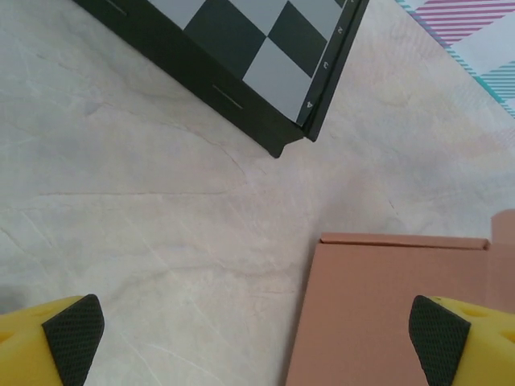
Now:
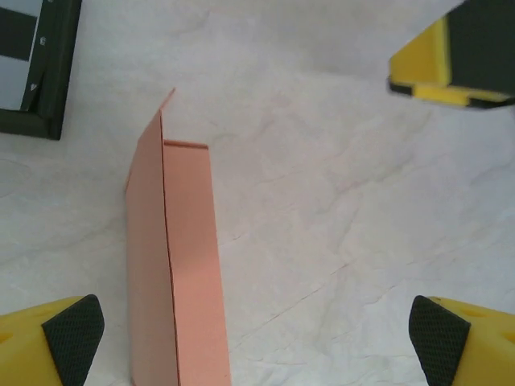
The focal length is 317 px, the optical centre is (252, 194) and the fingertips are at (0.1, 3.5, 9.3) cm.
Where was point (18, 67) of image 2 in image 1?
[303, 80]
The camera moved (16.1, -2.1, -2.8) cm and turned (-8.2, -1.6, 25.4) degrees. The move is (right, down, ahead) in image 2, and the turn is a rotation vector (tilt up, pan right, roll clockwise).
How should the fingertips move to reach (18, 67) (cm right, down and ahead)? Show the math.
Match in image 1: (303, 80)
Lens distortion: small
Corrected for the turn = (303, 80) rotated by (8.2, 1.6, -25.4) degrees = (247, 13)
Parallax in x = 247 - 18 = 229 px
Pixels from centre = 247 - 252 = -5 px
Depth = (focal length * move right - pixels from centre * move ahead) / parallax = (317 * 16.1 - (-5) * (-2.8)) / 229 = (5103.7 - 14) / 229 = 5089.7 / 229 = 22.2 cm
Right of the camera: about -16.6 cm
Down from the camera: about -9.0 cm
From the fingertips = (right, down, depth) - fingertips = (-16.6, -9.0, 22.2) - (0.1, 3.5, 9.3) = (-16.7, -12.5, 12.9) cm
Between the fingers? no
